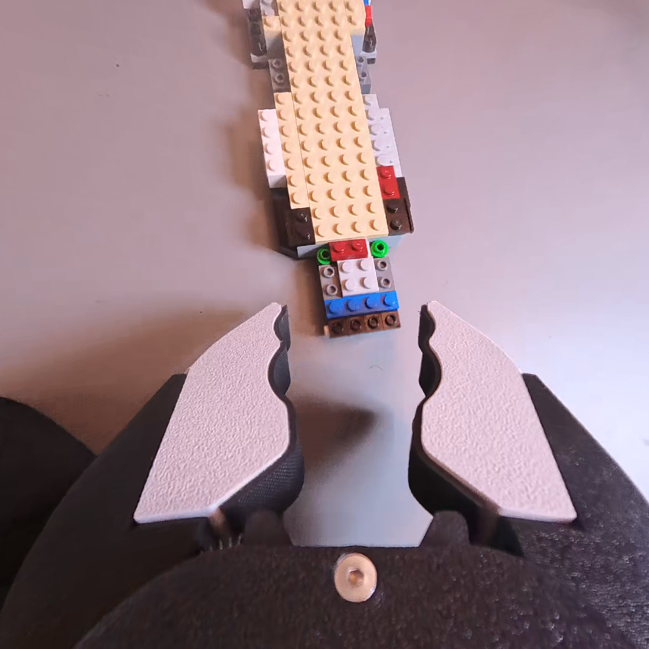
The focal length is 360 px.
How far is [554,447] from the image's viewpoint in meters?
0.068

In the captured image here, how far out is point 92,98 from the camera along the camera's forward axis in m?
0.183

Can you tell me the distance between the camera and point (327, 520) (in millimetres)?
150

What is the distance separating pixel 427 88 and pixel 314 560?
0.724ft

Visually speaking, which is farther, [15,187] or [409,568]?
[15,187]

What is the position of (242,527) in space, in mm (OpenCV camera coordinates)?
(-15, 38, 68)

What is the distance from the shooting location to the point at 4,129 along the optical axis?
179mm

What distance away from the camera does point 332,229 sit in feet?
0.501

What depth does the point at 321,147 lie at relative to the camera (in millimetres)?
159

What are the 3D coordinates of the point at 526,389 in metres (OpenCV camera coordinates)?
(0.050, 0.016, 0.083)

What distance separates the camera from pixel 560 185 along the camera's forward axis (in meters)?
0.181

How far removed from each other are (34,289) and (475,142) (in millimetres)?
222

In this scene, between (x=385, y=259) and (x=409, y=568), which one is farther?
(x=385, y=259)

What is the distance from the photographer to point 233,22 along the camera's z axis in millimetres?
193

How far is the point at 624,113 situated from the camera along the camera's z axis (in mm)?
190

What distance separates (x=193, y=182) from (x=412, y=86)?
0.126 meters

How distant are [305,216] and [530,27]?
0.613 feet

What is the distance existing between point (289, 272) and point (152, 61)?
5.02 inches

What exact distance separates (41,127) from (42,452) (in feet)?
0.479

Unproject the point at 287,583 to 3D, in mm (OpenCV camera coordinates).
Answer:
(-5, 36, 49)
